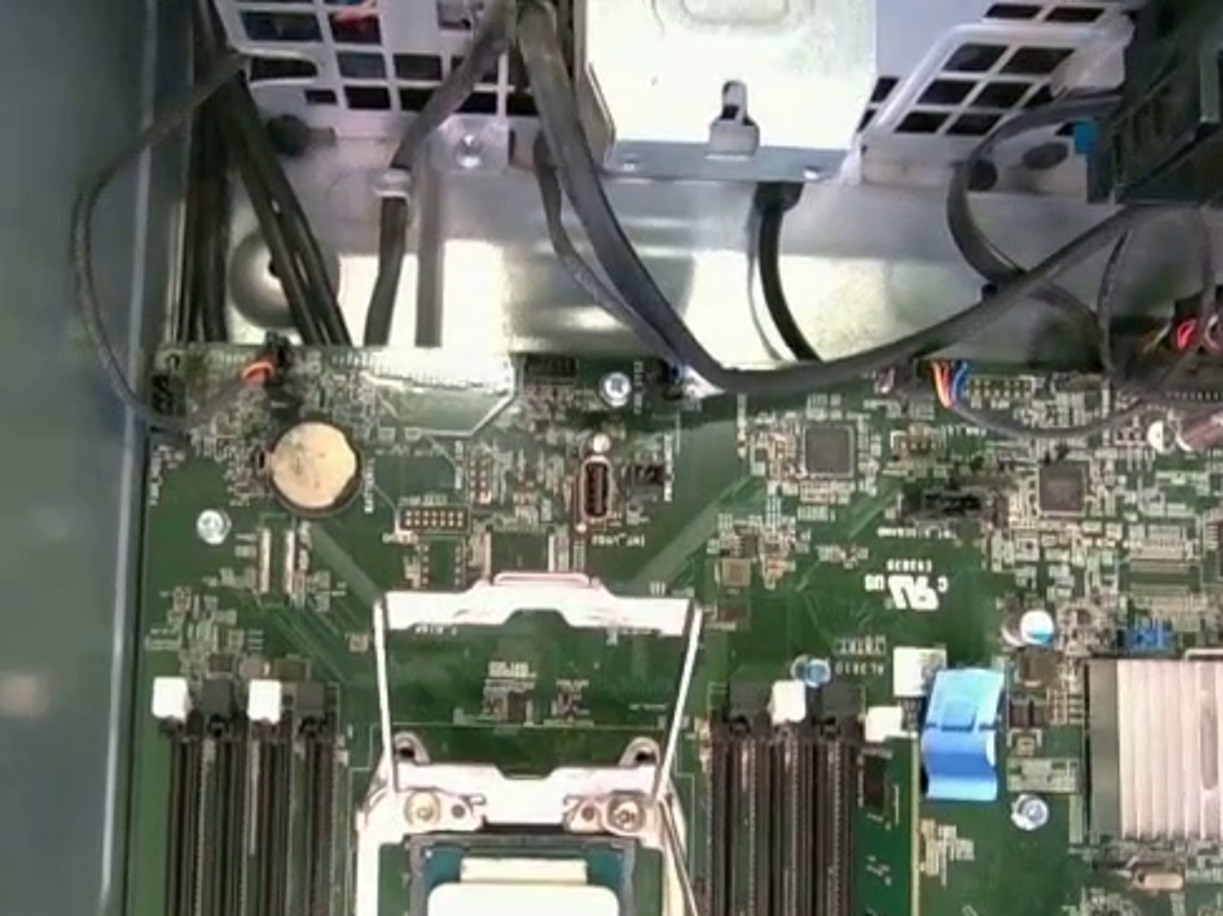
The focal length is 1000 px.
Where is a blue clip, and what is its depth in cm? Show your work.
Position in the image: (962, 703)
Opposite edges: (958, 798), (964, 670)
Size in the image = sqrt((964 - 958)^2 + (798 - 670)^2) = 128 px
Actual size ≈ 3.0 cm
Distance from the camera = focal length * actual size / size in the image = 1000 * 3.0 / 128 = 23.4 cm
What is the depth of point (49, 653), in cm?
19.1
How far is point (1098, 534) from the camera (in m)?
0.242
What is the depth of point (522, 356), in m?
0.240
